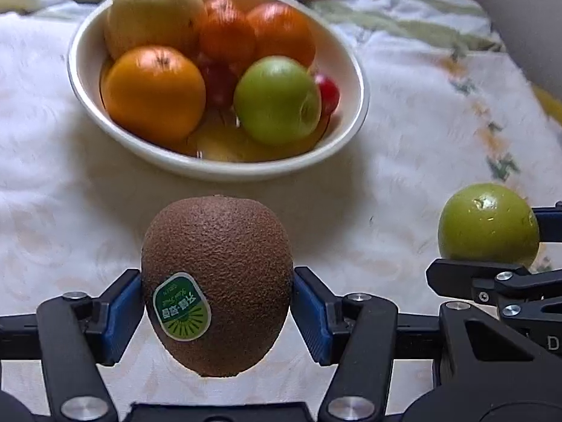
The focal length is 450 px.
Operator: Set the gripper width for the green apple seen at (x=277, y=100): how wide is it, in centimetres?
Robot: 4.9
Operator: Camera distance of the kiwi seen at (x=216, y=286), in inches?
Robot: 4.8
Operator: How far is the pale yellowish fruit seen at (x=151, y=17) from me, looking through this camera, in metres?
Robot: 0.261
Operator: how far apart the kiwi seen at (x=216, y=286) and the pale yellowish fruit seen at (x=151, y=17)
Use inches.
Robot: 7.6
